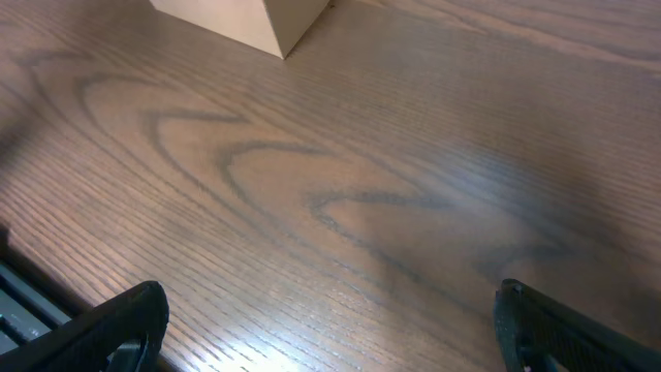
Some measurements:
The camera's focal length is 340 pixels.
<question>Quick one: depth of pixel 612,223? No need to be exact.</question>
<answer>Around 24 centimeters.</answer>
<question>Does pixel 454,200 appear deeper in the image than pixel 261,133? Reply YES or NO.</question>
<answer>NO</answer>
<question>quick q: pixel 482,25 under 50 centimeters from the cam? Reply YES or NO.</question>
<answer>YES</answer>
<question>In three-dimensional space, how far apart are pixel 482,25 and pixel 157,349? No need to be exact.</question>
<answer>About 37 centimeters.</answer>
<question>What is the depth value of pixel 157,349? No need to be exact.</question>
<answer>Somewhere near 9 centimeters.</answer>
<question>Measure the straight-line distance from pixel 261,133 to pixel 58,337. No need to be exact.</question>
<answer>approx 26 centimeters</answer>
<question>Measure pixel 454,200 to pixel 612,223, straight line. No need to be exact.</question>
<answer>Roughly 11 centimeters in a straight line.</answer>
